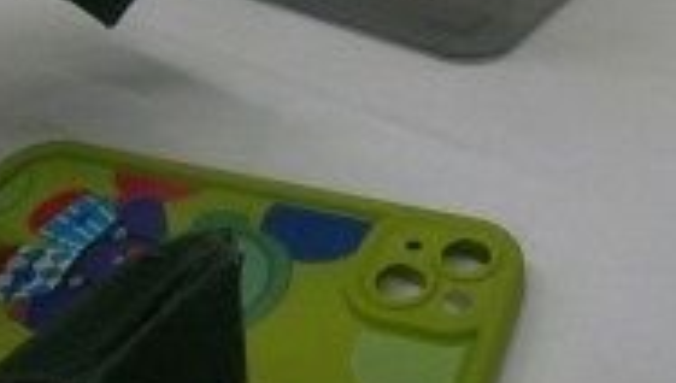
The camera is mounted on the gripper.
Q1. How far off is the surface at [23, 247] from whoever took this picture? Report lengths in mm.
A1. 217 mm

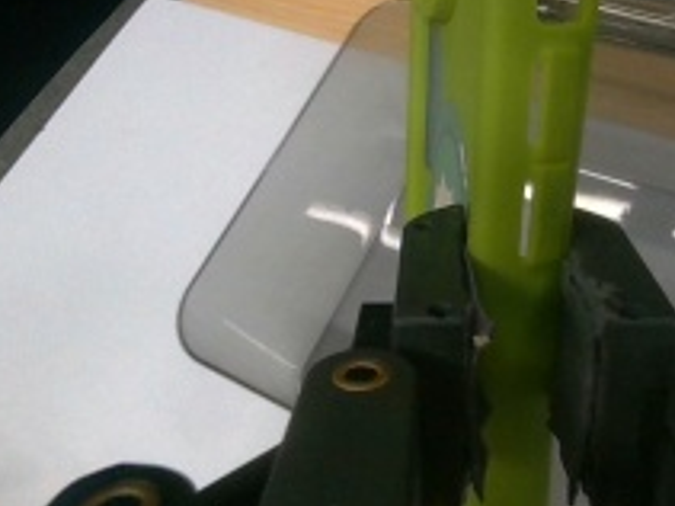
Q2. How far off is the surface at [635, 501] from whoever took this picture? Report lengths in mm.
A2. 76 mm

